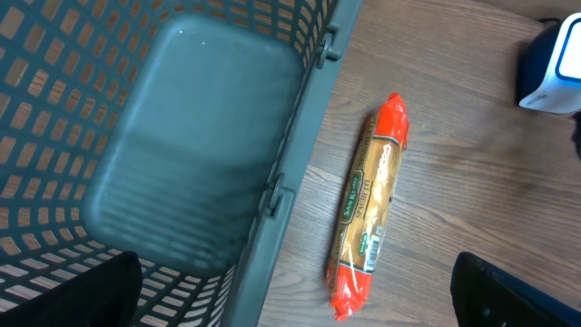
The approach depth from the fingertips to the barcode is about 23.2 cm.
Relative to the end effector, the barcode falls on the right.
